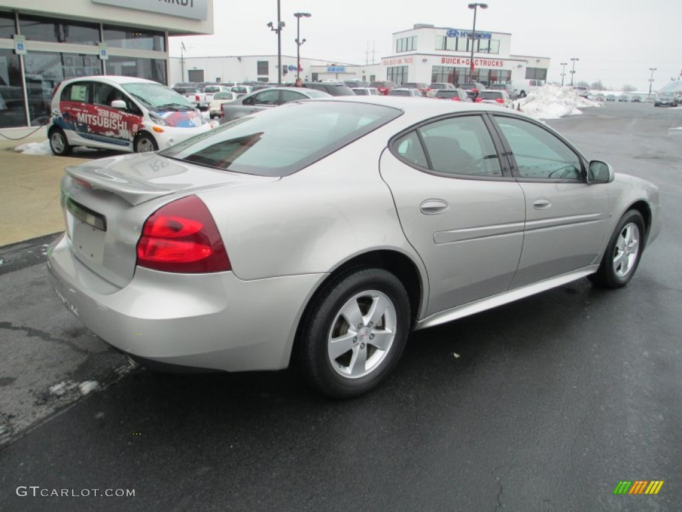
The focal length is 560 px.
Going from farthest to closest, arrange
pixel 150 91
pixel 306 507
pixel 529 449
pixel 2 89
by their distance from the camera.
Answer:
pixel 2 89, pixel 150 91, pixel 529 449, pixel 306 507

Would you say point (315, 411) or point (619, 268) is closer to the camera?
point (315, 411)

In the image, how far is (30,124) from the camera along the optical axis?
49.0 feet

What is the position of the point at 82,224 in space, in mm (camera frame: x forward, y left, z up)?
(2781, 1288, 157)

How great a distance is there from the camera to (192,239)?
7.51ft

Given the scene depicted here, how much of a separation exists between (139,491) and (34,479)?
1.47ft

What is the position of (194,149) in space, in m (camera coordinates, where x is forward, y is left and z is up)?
(3.36, 0.88, 0.64)

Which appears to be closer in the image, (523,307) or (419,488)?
(419,488)

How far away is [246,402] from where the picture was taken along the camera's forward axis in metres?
2.91

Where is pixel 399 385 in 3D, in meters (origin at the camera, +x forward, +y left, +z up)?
(3.14, -0.33, -0.72)

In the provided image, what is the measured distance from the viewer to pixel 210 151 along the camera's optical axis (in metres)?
3.25

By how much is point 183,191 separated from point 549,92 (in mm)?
49795

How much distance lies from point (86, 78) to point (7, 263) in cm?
759

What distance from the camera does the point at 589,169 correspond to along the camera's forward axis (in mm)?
4051

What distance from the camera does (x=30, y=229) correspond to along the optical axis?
604cm

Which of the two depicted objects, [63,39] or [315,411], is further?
[63,39]

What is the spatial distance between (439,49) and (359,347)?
79819mm

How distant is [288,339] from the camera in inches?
100

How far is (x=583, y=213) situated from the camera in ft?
13.1

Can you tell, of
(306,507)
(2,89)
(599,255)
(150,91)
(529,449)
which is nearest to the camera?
(306,507)

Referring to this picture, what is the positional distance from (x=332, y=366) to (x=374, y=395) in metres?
0.41

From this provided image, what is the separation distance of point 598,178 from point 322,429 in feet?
9.01

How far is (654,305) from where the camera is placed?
14.7ft
